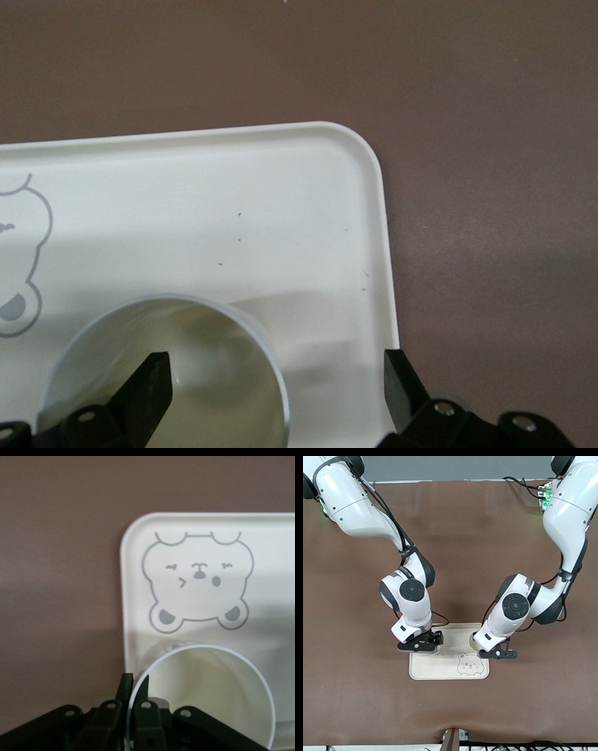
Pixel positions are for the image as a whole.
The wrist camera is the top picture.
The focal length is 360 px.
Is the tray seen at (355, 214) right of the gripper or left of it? The lateral correction needed for the tray seen at (355, 214) is to the right.
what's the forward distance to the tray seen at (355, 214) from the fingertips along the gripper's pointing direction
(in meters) To be level with the tray seen at (355, 214), the gripper must still advance 0.044 meters.
